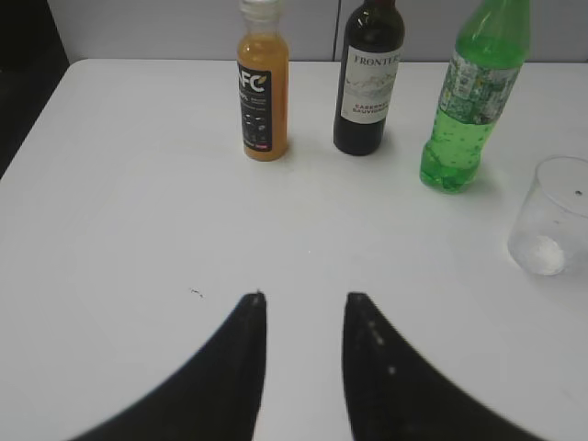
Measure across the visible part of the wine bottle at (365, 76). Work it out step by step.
Real span ≈ 5.7 cm
Endpoints: (340, 71), (393, 82)
Apparent span = √((393 - 340)² + (82 - 71)²) = 54 px
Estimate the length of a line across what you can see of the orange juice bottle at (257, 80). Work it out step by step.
Real span ≈ 5.2 cm
Endpoints: (238, 80), (288, 80)
Apparent span = 288 - 238 = 50 px
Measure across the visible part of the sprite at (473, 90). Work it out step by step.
Real span ≈ 5.9 cm
Endpoints: (445, 79), (505, 104)
Apparent span = √((505 - 445)² + (104 - 79)²) = 65 px
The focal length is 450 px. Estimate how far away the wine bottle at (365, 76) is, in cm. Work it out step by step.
Depth = focal length × real span / apparent span = 450 × 5.7 / 54 = 47.5 cm
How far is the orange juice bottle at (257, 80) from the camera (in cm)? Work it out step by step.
Depth = focal length × real span / apparent span = 450 × 5.2 / 50 = 46.8 cm
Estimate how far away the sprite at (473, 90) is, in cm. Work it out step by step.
Depth = focal length × real span / apparent span = 450 × 5.9 / 65 = 40.8 cm
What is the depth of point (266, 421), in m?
0.332
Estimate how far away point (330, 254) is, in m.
0.444
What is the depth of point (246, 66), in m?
0.450
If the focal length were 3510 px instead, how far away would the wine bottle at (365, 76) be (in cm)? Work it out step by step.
Depth = focal length × real span / apparent span = 3510 × 5.7 / 54 = 370.5 cm
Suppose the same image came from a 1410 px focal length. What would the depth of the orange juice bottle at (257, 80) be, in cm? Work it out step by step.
Depth = focal length × real span / apparent span = 1410 × 5.2 / 50 = 146.6 cm
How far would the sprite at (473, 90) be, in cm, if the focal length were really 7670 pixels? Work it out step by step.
Depth = focal length × real span / apparent span = 7670 × 5.9 / 65 = 696.2 cm
